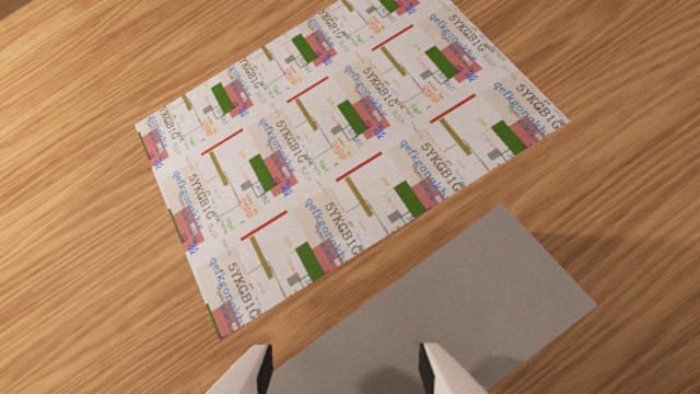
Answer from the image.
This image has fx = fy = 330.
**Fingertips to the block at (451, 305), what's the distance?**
~2.1 inches

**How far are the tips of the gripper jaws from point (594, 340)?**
~6.4 inches

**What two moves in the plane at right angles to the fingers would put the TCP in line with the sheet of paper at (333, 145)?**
left by 0.4 inches, up by 3.2 inches

